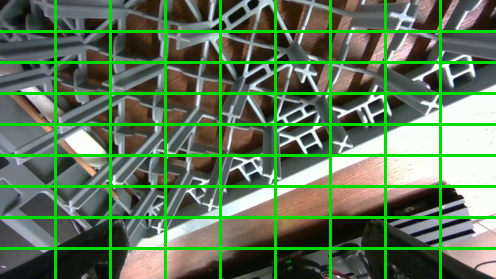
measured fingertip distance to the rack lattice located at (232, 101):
98 mm
